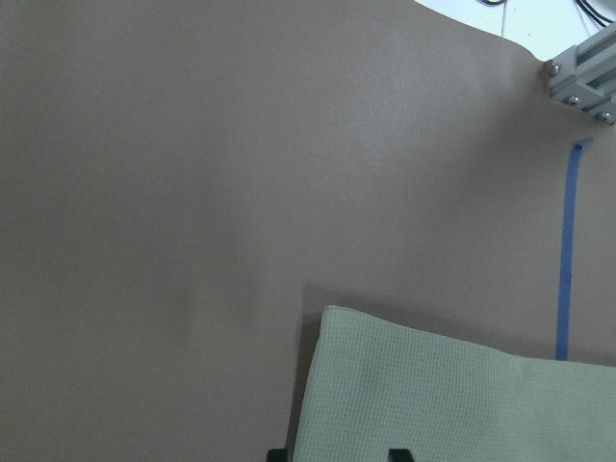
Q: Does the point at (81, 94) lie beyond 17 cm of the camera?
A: Yes.
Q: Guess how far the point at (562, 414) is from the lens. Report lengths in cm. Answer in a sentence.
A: Measured from the camera, the point at (562, 414) is 28.7 cm away.
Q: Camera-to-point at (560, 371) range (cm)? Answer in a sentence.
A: Relative to the camera, the point at (560, 371) sits at a depth of 29.2 cm.
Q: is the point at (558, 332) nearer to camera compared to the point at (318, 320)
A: No.
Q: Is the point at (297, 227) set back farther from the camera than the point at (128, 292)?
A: Yes.
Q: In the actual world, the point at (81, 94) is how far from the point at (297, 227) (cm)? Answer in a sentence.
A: Measured point to point, the point at (81, 94) and the point at (297, 227) are 13.1 cm apart.
